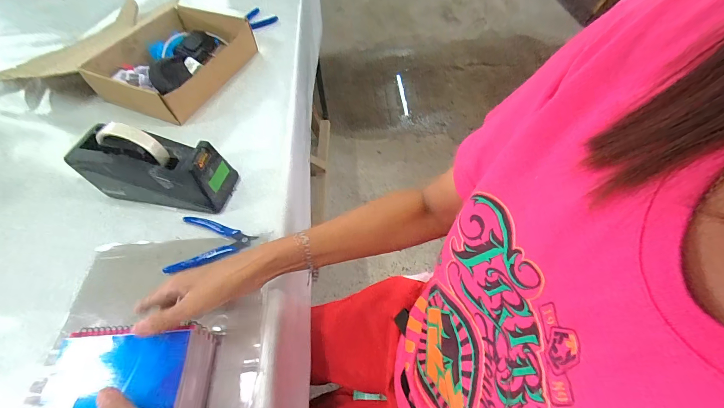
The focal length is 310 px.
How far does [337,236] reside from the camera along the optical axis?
13.98 inches

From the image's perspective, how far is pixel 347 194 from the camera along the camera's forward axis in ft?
4.765

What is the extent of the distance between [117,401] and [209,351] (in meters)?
0.104

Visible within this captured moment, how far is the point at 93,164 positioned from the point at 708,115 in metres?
0.592

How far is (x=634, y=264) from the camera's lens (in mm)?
146

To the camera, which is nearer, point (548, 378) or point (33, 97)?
point (548, 378)

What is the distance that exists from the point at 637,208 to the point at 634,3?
13.1 cm

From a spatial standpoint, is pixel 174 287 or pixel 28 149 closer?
pixel 174 287

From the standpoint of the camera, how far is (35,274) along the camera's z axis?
0.417m

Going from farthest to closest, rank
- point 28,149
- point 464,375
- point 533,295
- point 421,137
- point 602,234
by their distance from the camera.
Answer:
point 421,137, point 28,149, point 464,375, point 533,295, point 602,234

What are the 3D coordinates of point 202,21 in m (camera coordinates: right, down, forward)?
(-0.350, -0.399, 0.672)

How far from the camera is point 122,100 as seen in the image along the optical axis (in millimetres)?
574

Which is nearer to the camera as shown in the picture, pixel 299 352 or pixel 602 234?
pixel 602 234

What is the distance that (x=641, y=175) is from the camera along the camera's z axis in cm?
15.2

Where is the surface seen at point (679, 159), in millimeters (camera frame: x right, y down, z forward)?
(146, -21, 142)

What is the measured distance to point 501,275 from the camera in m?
0.230

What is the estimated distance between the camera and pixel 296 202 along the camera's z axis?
1.747 ft

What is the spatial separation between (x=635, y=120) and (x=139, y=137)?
50.7 centimetres

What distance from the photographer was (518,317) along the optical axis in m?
0.218

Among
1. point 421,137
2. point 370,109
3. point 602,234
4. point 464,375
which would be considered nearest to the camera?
point 602,234

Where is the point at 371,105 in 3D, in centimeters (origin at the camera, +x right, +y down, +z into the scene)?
(5.3, -58.4, 181.5)

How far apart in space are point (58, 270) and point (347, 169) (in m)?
1.188

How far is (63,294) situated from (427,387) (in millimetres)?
475
